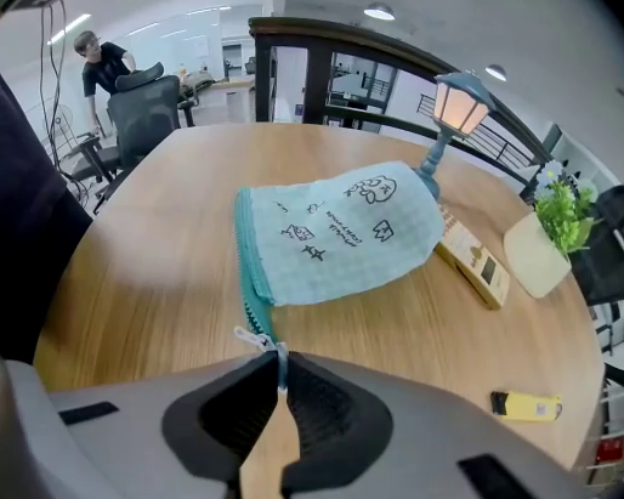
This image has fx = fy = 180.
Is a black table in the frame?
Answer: no
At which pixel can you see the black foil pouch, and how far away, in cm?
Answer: I can't see the black foil pouch here.
